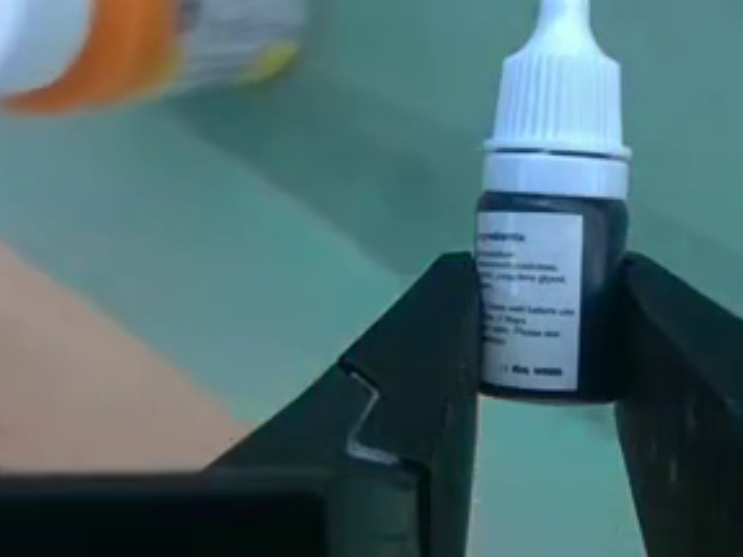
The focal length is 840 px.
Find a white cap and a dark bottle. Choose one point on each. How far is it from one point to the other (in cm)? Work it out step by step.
White cap: pixel (560, 86), depth ≈ 9.7 cm
Dark bottle: pixel (552, 221), depth ≈ 9.4 cm
Gap in the image plane ≈ 1.5 cm
Depth gap = 9.7 − 9.4 = 0.3 cm
Total distance = √(gap in the image plane² + depth gap²) = √(1.5² + 0.3²) = 1.5 cm
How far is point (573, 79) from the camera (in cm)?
9.8
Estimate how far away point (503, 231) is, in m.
0.096
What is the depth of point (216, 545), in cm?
3.6
